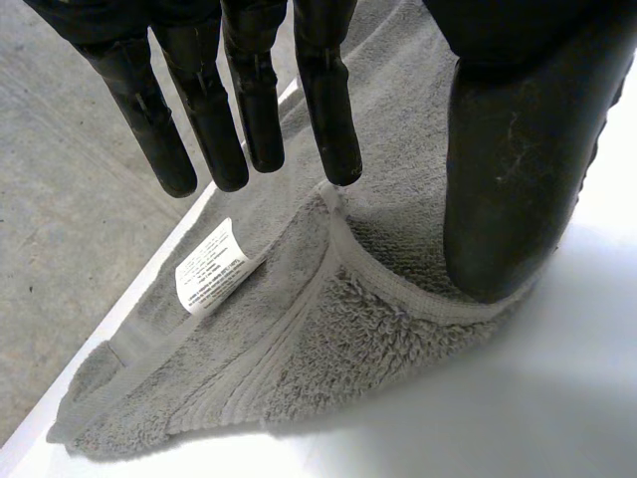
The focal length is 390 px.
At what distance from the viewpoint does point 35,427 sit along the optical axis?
1.486 feet

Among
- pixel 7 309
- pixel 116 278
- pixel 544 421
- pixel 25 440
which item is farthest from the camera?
pixel 116 278

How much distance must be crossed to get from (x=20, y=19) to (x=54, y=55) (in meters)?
0.055

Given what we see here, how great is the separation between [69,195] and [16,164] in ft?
0.236

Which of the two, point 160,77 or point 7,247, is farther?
point 160,77

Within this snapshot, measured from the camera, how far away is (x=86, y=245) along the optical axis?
572 mm

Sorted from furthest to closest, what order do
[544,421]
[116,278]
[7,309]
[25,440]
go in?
1. [116,278]
2. [7,309]
3. [25,440]
4. [544,421]

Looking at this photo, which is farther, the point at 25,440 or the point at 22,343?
the point at 22,343

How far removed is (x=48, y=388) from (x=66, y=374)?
4.1 centimetres

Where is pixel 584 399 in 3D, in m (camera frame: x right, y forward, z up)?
(0.089, 0.131, -0.053)

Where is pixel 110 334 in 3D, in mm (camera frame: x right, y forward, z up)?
(-275, 513, -121)

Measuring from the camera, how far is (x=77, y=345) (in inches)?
21.79

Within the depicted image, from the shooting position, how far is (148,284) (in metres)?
0.551

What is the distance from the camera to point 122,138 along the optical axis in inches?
24.21

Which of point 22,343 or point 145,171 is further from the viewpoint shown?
point 145,171

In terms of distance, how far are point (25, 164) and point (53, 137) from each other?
54 millimetres

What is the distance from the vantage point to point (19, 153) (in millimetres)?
533

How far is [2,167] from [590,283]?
0.658m

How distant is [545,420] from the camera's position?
5.23 inches

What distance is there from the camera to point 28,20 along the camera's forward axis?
21.79 inches

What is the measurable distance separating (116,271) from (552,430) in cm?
60.5

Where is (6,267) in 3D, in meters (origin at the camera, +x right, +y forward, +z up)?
(-0.416, 0.514, -0.033)

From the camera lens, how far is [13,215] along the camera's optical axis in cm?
52.3
